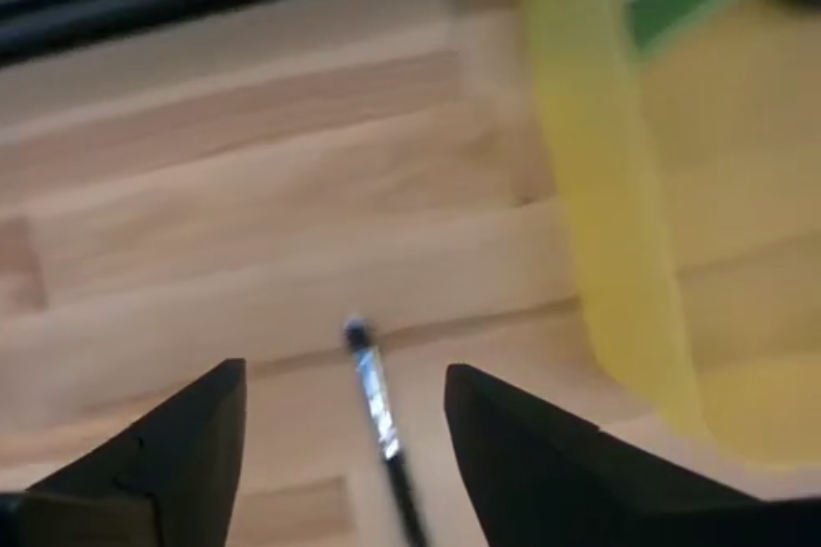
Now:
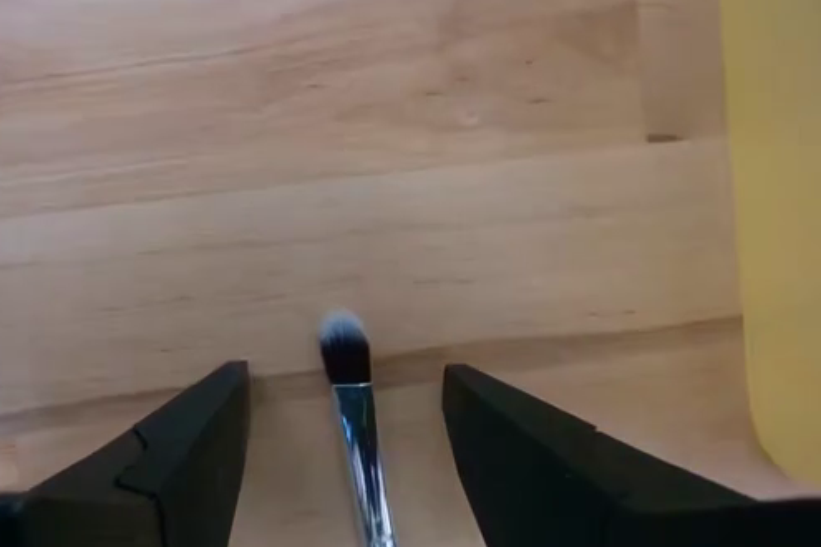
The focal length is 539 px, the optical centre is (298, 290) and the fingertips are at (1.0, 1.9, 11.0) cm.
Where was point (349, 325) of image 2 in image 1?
[356, 323]
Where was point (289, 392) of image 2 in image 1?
[332, 358]
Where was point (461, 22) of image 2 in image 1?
[403, 156]
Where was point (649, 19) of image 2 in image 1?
[507, 138]
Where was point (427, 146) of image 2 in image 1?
[391, 222]
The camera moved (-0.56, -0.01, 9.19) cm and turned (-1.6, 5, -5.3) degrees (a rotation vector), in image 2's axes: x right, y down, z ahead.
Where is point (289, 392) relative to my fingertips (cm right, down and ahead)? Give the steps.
Same point in image 1: (332, 358)
Lens distortion: small
Without the rotation = (332, 358) rotated by (1.6, -5, 5.3) degrees = (279, 343)
Disparity in y = 343 − 392 = -49 px
Pixels from centre = 343 − 290 = 53 px
Depth = (focal length × move down − pixels from centre × move ahead) ÷ disparity = (539 × (-0.01) − 53 × 9.19) ÷ (-49) = (-5.39 − 487.07) ÷ (-49) = -492.46 ÷ (-49) = 10.1 cm
Right of the camera = (x − centre x) × depth ÷ focal length = (289 − 298) × 10.1 ÷ 539 = -0.2 cm
Down from the camera = (y − centre y) × depth ÷ focal length = (392 − 290) × 10.1 ÷ 539 = 1.9 cm
From the fingertips = (right, down, depth) − fingertips = (-0.2, 1.9, 10.1) − (1.0, 1.9, 11.0) = (-1.2, 0.0, -0.9) cm
Between the fingers? yes
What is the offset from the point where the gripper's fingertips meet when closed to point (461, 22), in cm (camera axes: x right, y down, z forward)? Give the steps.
Same point in image 1: (403, 156)
Lens distortion: small
Without the rotation = (403, 156) rotated by (1.6, -5, 5.3) degrees = (368, 150)
Disparity in y = 150 − 22 = 128 px
Pixels from centre = 150 − 290 = -140 px
Depth = (focal length × move down − pixels from centre × move ahead) ÷ disparity = (539 × (-0.01) − (-140) × 9.19) ÷ 128 = (-5.39 − (-1286.6)) ÷ 128 = 1281.21 ÷ 128 = 10.0 cm
Right of the camera = (x − centre x) × depth ÷ focal length = (461 − 298) × 10.0 ÷ 539 = 3.0 cm
Down from the camera = (y − centre y) × depth ÷ focal length = (22 − 290) × 10.0 ÷ 539 = -5.0 cm
From the fingertips = (right, down, depth) − fingertips = (3.0, -5.0, 10.0) − (1.0, 1.9, 11.0) = (2.0, -6.9, -1.0) cm
Between the fingers? no
